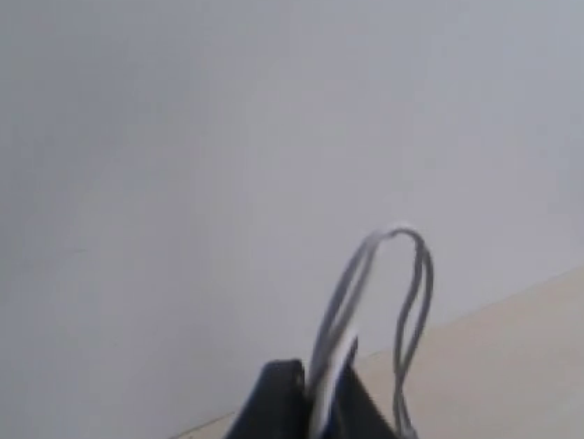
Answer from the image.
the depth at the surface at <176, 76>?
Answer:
51.3 cm
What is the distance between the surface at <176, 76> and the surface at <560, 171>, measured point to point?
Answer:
52.6 cm
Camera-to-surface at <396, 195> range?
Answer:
69.5 cm
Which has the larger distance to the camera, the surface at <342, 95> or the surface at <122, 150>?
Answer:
The surface at <342, 95>
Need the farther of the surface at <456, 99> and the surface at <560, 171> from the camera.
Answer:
The surface at <560, 171>
